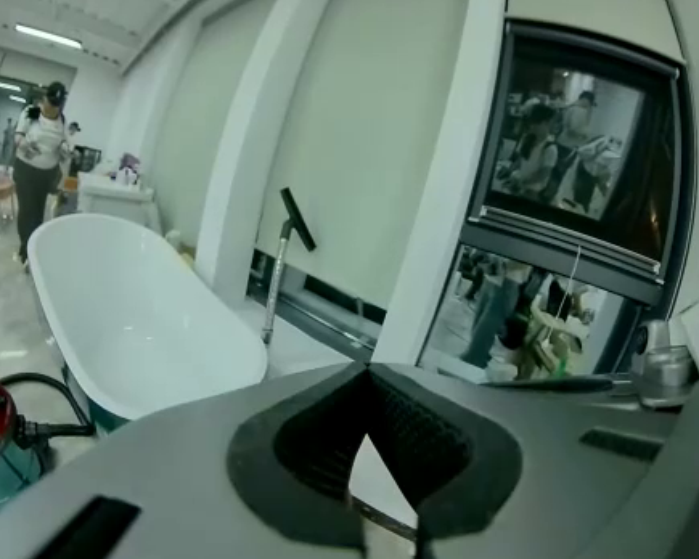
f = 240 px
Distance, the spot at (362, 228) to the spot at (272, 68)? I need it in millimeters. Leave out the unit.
849
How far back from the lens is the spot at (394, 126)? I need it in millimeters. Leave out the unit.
753
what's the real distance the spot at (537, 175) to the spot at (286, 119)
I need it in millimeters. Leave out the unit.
1088
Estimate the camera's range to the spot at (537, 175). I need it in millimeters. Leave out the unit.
621
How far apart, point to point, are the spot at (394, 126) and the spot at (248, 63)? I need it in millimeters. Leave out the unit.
834
